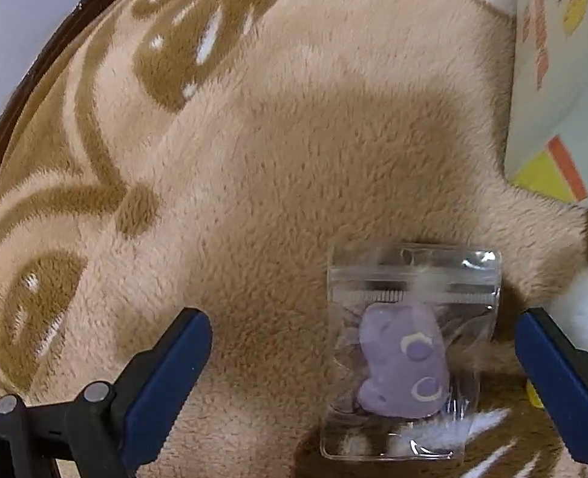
> Where along the depth axis is the surface at 167,16, counting from the camera, in inches?
7.1 in.
> What depth would a depth sensor at the camera report for the surface at 245,307, in inches?
5.2 in.
> Taking the surface at 429,178 as the closer one, how much farther is the surface at 92,95, in inches?
2.2 in.
> what is distance between the surface at 245,307 and the surface at 429,178
Answer in inches.
3.2 in.
> Need depth of the surface at 476,325 from the camera. Answer in inches.
4.5 in.
> i need the depth for the surface at 443,301
Answer in inches.
4.6 in.
